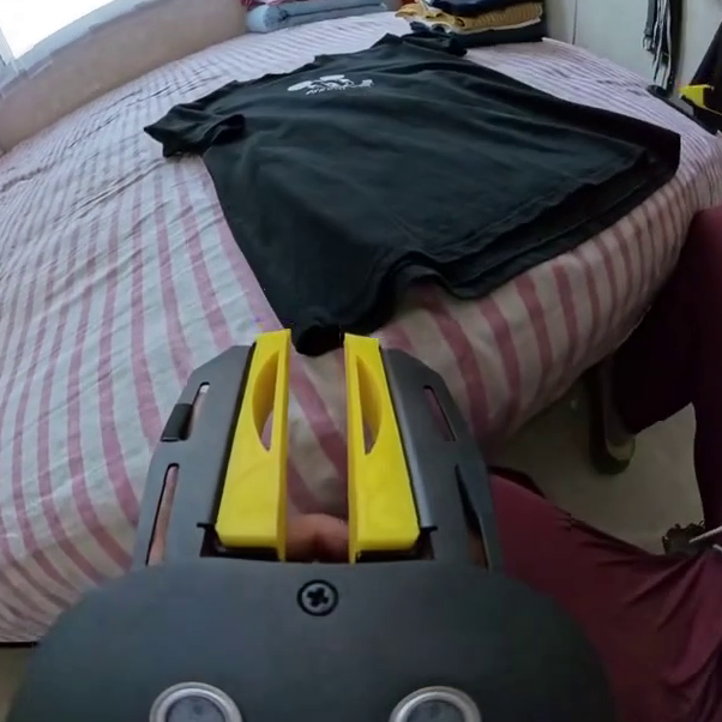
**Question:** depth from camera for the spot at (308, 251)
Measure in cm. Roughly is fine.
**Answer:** around 27 cm

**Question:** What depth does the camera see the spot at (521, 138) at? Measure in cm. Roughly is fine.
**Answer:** around 33 cm

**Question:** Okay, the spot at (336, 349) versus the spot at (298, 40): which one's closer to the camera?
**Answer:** the spot at (336, 349)

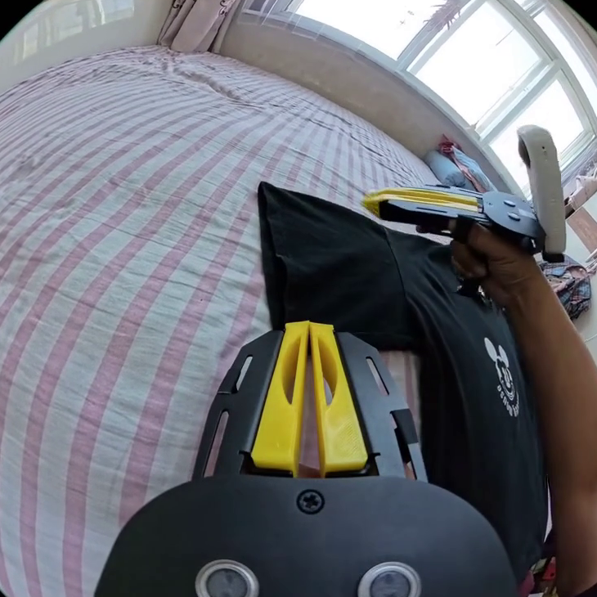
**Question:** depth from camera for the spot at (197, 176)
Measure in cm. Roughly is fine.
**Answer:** around 24 cm

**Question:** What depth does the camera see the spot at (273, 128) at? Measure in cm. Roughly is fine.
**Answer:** around 41 cm

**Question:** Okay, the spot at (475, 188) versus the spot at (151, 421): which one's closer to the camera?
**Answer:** the spot at (151, 421)

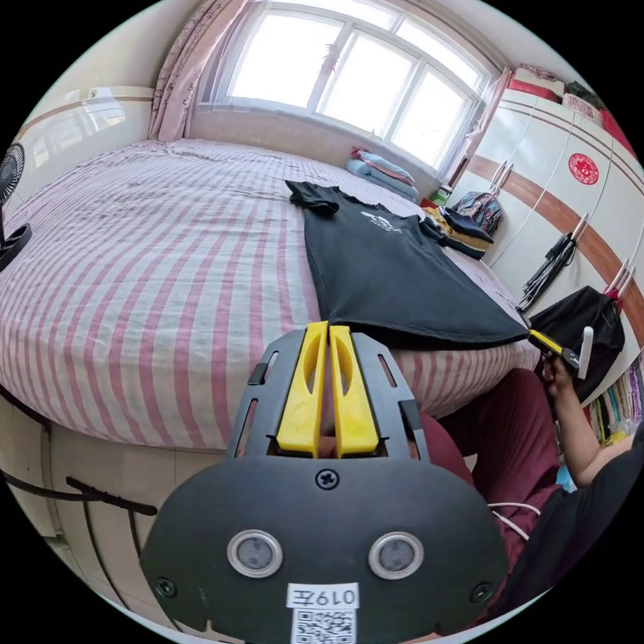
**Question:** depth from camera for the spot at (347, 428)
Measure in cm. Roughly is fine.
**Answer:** around 7 cm

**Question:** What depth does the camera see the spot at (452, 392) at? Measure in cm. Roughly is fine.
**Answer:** around 31 cm

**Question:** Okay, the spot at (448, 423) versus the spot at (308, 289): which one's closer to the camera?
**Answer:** the spot at (308, 289)

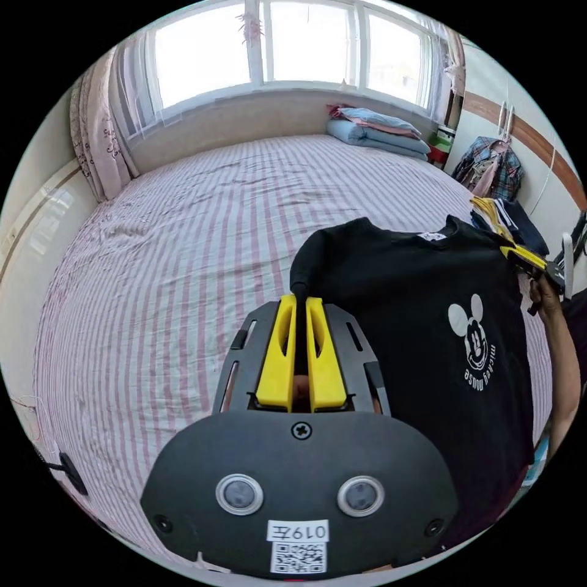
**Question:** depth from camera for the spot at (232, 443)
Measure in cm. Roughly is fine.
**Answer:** around 4 cm

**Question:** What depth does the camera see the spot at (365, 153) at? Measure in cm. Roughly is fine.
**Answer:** around 65 cm

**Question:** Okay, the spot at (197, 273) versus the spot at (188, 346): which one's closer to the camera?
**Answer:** the spot at (188, 346)

